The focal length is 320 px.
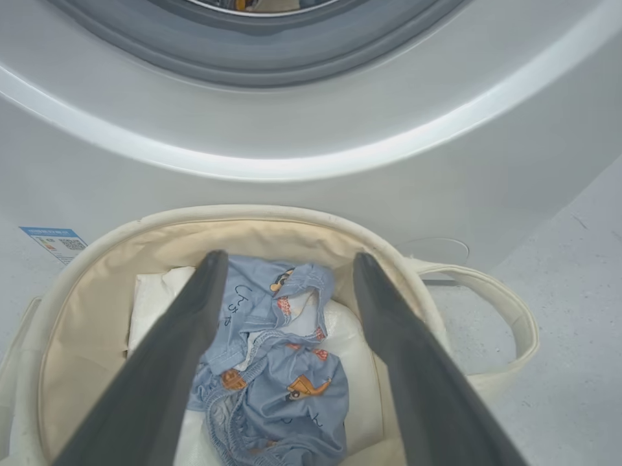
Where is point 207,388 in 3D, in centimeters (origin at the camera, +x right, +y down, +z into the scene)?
(-9.2, 13.9, 28.4)

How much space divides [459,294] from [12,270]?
68.0cm

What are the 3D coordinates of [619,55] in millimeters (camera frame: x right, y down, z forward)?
(185, -107, 187)

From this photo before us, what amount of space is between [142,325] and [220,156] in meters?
0.189

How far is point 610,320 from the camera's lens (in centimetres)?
46.9

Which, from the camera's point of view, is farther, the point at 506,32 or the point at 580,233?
the point at 580,233

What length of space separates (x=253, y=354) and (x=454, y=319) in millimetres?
297

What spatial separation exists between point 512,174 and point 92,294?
37.2 cm

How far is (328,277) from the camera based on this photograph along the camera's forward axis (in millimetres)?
319

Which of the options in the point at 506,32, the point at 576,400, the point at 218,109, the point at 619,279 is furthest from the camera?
the point at 619,279

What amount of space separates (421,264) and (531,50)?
18.1cm

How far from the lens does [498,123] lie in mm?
230

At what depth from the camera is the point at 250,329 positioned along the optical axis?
0.294 meters

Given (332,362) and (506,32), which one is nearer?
(506,32)

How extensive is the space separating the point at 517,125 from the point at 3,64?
1.185ft

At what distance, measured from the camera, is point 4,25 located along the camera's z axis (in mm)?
181

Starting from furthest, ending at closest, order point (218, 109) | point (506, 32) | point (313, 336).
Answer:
point (313, 336) > point (218, 109) > point (506, 32)

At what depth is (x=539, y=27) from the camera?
0.190 meters

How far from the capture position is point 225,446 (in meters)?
0.254

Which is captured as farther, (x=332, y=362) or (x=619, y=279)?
(x=619, y=279)

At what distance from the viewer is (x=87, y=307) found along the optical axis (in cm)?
26.3

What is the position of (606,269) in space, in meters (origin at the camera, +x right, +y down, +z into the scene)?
(0.473, 0.059, 0.521)

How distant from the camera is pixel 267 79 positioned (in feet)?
0.724
